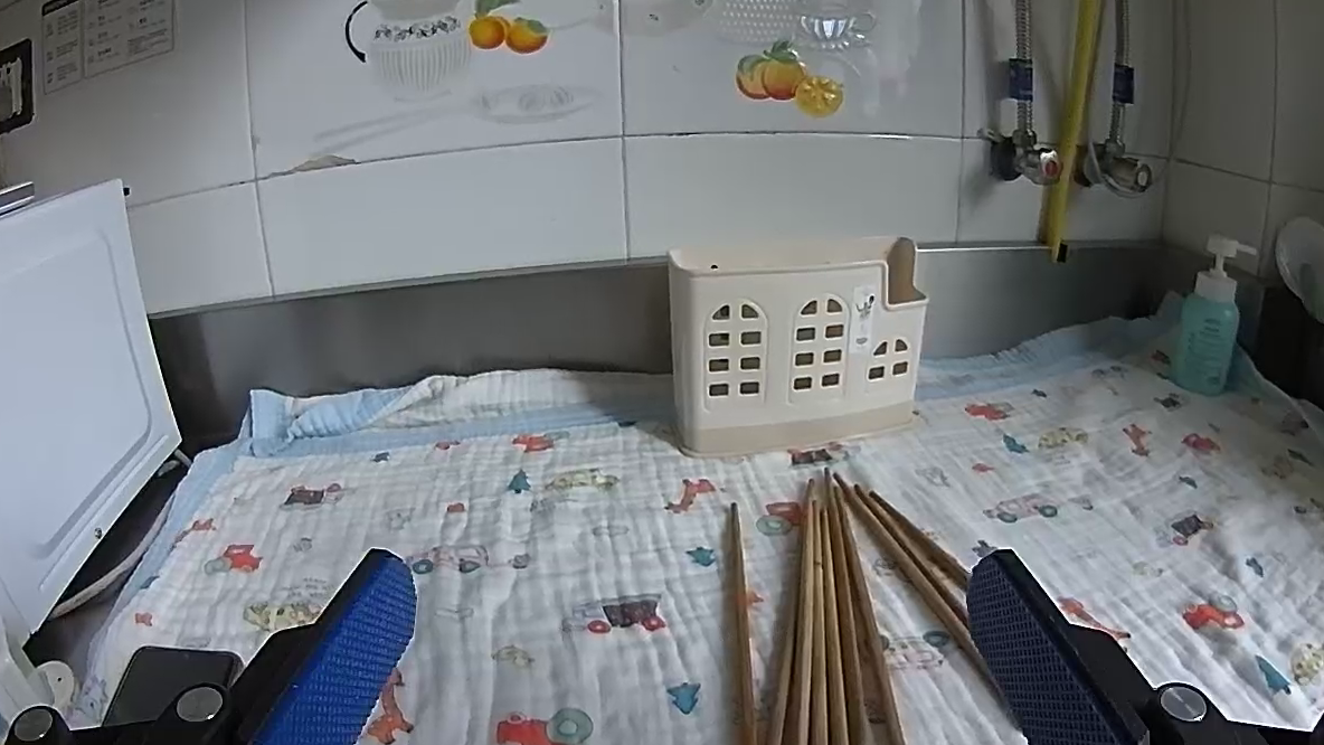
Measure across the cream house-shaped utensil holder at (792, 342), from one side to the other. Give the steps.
Real size: about 15.5 cm
Opposite edges: (793, 243), (807, 445)
Apparent size = sqrt((807 - 793)^2 + (445 - 243)^2) = 202 px
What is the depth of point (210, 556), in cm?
36.9
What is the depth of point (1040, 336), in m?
0.690
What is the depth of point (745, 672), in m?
0.307
